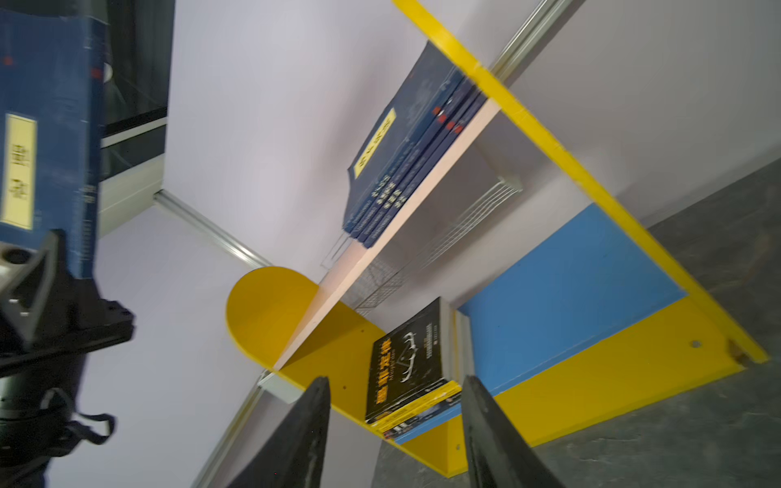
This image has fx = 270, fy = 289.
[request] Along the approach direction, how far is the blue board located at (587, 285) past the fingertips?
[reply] 23.2 centimetres.
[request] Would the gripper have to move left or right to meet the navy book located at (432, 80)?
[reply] Right.
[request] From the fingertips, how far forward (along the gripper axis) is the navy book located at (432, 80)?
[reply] 21.6 centimetres.
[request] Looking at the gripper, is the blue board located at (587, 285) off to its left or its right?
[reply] Right.
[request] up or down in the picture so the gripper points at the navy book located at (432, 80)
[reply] Up.
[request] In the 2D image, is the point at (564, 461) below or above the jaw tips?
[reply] Below.
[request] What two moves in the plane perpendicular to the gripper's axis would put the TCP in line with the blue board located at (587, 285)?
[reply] Right by 25.9 centimetres and down by 13.2 centimetres.
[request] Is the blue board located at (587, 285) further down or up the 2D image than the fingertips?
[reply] Up.
